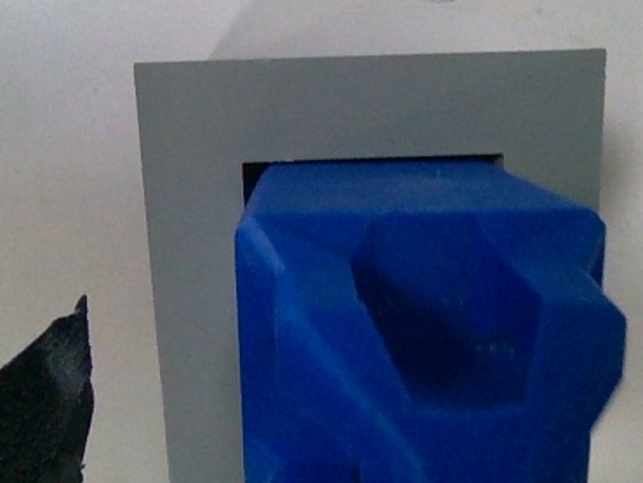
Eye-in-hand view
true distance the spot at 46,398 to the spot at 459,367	5 centimetres
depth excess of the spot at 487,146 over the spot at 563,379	6 centimetres
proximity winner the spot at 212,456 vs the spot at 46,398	The spot at 46,398
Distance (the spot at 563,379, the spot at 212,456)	10 centimetres
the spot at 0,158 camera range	21 centimetres
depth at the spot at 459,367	8 centimetres
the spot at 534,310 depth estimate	7 centimetres
